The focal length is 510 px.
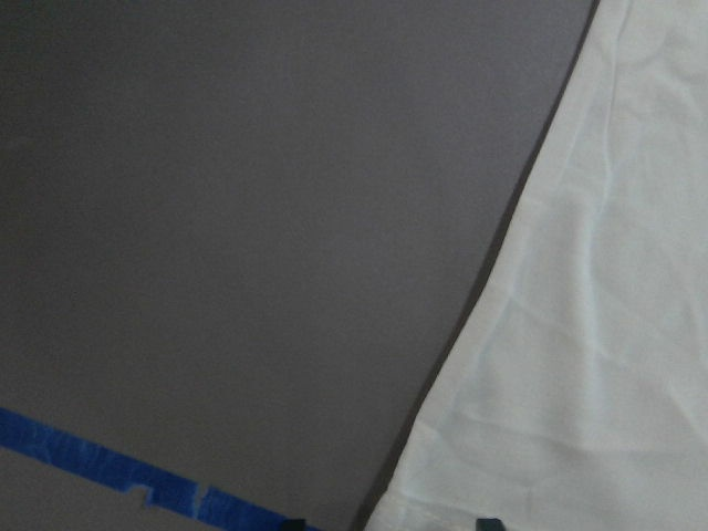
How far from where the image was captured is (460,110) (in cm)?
17.1

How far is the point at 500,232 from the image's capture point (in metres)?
0.170

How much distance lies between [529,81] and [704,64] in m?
0.065

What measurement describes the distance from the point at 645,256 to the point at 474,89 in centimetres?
8.1

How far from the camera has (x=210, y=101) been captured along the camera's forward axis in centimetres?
16.1

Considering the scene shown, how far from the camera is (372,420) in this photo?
0.530ft

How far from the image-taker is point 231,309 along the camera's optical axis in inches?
6.22

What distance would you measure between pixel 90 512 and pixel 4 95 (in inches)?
4.97

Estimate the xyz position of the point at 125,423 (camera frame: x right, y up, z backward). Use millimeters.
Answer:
(-68, -46, -152)

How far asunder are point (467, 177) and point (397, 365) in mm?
65

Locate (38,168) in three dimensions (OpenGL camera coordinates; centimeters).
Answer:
(-9.4, 3.0, -15.3)

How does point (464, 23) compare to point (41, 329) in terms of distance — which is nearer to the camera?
point (41, 329)

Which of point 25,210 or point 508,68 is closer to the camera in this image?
point 25,210

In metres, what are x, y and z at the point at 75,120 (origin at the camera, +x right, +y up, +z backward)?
(-0.084, 0.045, -0.155)

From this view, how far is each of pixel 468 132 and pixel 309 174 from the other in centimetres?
5.5

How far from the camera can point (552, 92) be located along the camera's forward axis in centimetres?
17.5

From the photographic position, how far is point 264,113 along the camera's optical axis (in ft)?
0.533

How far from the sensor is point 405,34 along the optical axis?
0.170 meters

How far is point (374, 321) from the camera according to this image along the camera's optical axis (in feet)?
0.535

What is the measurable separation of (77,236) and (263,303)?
58 millimetres
